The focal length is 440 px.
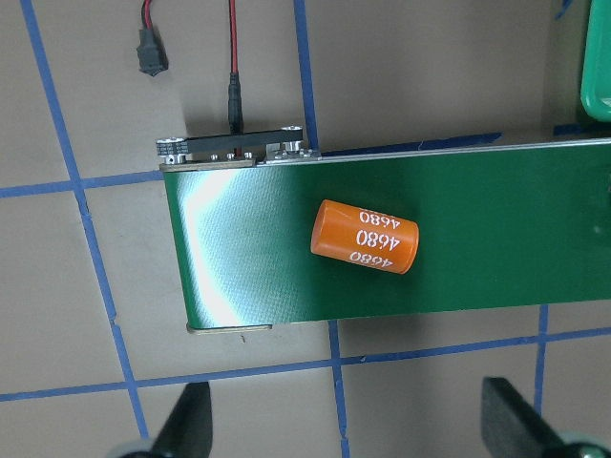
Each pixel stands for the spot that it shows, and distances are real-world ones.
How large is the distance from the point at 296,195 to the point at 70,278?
0.27 meters

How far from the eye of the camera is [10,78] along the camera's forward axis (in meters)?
0.41

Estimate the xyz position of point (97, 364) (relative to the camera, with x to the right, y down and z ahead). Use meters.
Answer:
(-0.240, 0.153, 0.505)

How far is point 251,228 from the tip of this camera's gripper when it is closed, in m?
0.24

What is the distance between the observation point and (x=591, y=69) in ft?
1.31

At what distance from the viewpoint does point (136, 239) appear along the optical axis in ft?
1.51

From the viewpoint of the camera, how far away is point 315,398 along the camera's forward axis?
0.53 meters

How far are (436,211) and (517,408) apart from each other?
0.28m

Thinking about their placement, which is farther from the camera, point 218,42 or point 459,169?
point 218,42

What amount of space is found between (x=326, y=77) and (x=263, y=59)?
0.06 m

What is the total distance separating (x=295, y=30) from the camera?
15.86 inches

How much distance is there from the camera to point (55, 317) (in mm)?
485

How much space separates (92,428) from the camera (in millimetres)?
532

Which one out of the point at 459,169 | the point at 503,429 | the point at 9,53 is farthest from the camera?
the point at 9,53

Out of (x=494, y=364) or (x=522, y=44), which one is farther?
(x=494, y=364)

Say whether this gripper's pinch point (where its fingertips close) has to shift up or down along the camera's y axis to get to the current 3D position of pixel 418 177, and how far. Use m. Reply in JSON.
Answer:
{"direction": "up", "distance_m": 0.102}

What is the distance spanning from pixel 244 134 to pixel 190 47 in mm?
102

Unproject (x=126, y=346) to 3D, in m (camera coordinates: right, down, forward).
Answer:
(-0.205, 0.131, 0.499)

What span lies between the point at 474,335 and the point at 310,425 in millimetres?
223

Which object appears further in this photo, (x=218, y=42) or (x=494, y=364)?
(x=494, y=364)

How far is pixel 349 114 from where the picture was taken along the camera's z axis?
42.7cm

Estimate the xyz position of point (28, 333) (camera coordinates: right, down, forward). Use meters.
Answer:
(-0.311, 0.114, 0.490)

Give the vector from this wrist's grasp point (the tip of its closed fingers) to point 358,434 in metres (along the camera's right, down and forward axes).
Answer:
(0.050, 0.194, 0.386)

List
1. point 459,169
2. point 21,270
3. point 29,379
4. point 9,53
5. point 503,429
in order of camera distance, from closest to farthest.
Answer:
point 503,429, point 459,169, point 9,53, point 21,270, point 29,379

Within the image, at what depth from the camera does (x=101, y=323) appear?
48.9 centimetres

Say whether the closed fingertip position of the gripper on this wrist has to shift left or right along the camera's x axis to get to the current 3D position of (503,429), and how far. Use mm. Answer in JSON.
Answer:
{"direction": "right", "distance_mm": 44}

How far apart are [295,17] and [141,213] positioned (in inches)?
9.51
